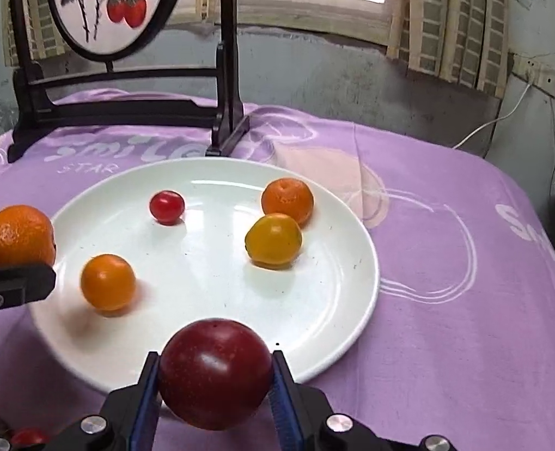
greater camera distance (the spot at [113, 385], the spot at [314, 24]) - The spot at [314, 24].
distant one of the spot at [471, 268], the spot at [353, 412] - The spot at [471, 268].
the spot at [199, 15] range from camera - 85cm.
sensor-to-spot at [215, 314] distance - 21cm.
